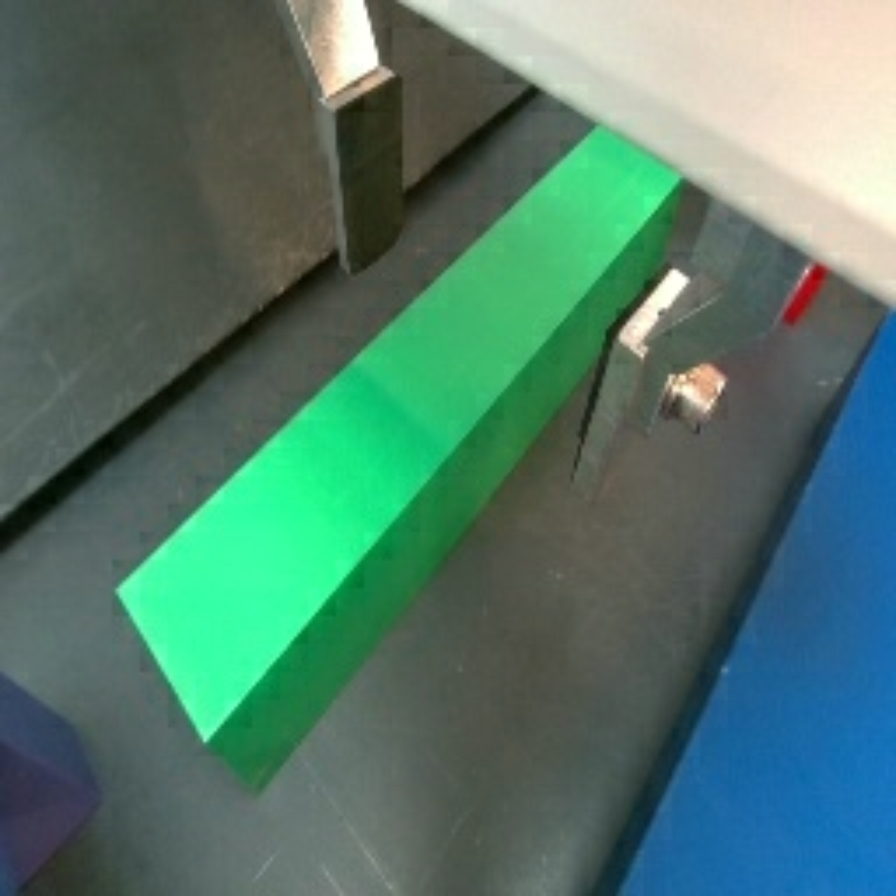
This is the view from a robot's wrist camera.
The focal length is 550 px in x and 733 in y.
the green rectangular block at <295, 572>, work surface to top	0.037 meters
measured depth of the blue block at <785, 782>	0.102 meters
